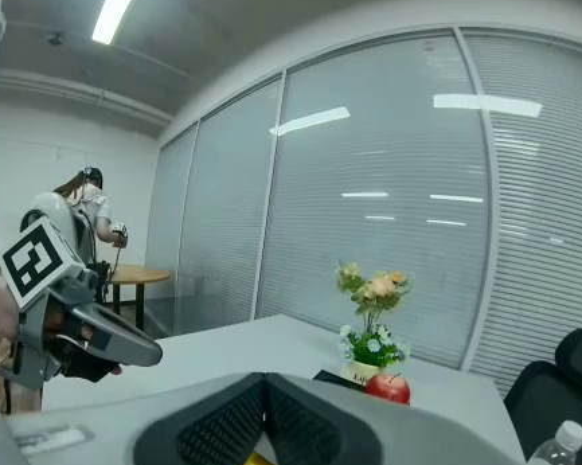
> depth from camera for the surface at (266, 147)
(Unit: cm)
Maybe 135.2 centimetres.
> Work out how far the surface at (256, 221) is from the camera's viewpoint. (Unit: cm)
The depth is 129.1 centimetres.
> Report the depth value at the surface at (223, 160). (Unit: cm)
161.8 centimetres, roughly.
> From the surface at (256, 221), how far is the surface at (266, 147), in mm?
Roughly 511 millimetres.
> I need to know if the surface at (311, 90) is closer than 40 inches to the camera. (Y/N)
N
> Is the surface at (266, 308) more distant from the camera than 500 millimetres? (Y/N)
Y
